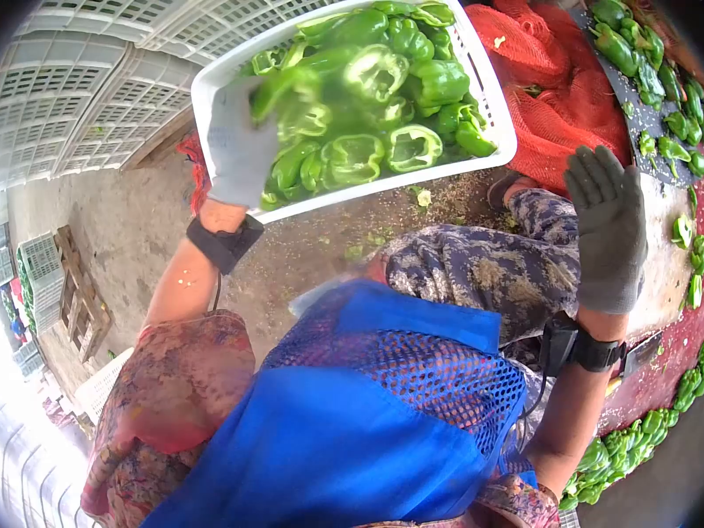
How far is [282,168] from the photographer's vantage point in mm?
427

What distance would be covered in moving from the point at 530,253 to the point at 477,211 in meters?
0.392

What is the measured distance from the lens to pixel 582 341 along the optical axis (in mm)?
179

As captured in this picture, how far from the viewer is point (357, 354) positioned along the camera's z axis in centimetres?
22.1

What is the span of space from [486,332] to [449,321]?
0.038 meters

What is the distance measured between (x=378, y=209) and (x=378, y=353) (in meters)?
0.505

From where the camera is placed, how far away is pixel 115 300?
0.960 metres

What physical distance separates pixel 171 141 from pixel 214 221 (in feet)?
1.977

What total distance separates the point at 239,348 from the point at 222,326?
44 millimetres

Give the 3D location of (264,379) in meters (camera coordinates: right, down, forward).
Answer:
(-0.060, 0.079, 0.167)

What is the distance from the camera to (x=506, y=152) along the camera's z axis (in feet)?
1.181

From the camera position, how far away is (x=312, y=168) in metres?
0.411

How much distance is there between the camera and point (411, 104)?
367 millimetres

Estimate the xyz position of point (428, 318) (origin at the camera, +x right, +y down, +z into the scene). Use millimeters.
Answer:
(71, 49, 240)

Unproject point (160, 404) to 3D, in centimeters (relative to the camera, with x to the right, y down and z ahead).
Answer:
(-10.6, 7.6, 10.7)

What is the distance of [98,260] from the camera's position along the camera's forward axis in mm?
897

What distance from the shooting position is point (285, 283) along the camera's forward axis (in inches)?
30.59
